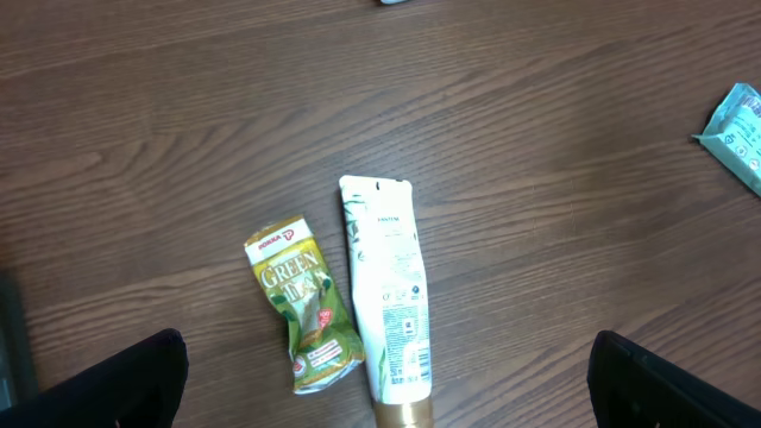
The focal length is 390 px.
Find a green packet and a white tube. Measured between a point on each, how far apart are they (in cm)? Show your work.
Green packet: at (302, 312), depth ~ 29.5 cm
White tube: at (387, 285), depth ~ 31.8 cm
Offset across the image ~ 6.7 cm
Depth offset = 31.8 - 29.5 = 2.3 cm
Distance = sqrt(offset across the image**2 + depth offset**2) = sqrt(6.7**2 + 2.3**2) = 7.1 cm
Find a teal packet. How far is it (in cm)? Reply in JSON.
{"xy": [741, 134], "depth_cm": 40.5}
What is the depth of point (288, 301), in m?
0.296
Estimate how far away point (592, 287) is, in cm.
37.8
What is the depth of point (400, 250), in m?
0.323
